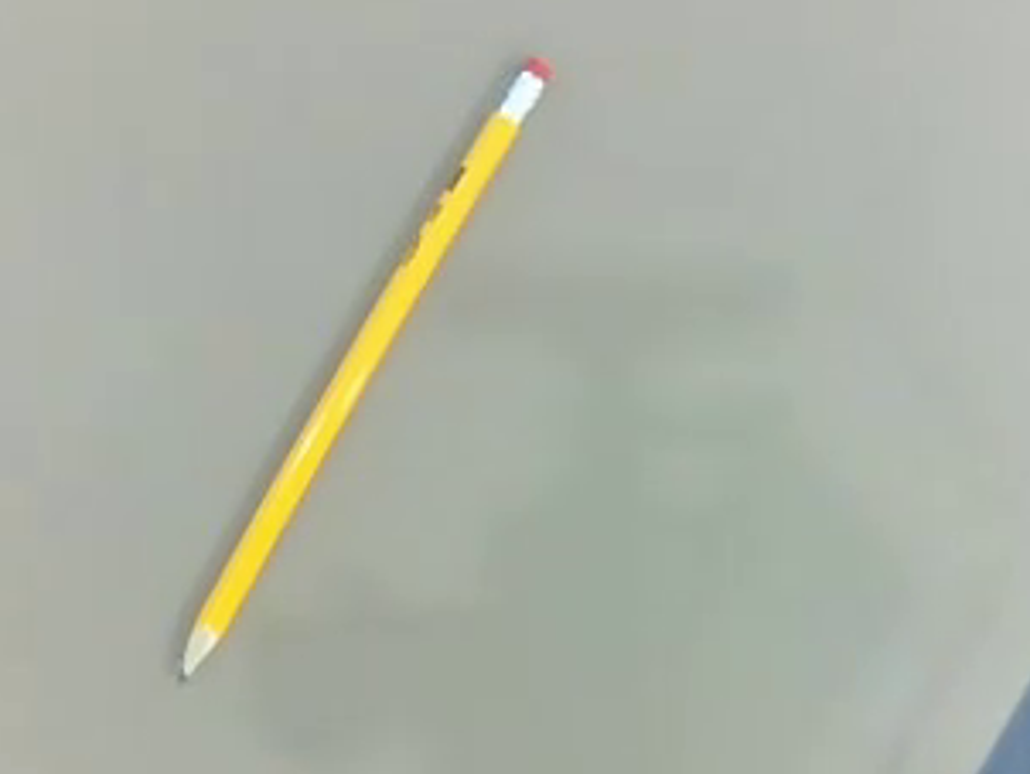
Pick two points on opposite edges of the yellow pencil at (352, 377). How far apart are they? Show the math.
Actual size: about 18.2 cm
Endpoints: (182, 668), (539, 60)
Apparent size = sqrt((539 - 182)^2 + (668 - 60)^2) = 705 px
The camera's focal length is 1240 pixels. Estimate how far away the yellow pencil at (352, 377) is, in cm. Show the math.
Depth = focal length * actual size / apparent size = 1240 * 18.2 / 705 = 32.0 cm
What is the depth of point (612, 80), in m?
0.31
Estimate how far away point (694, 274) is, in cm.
32.4
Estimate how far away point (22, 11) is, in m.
0.28
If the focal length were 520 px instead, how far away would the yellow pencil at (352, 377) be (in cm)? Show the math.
Depth = focal length * actual size / apparent size = 520 * 18.2 / 705 = 13.4 cm
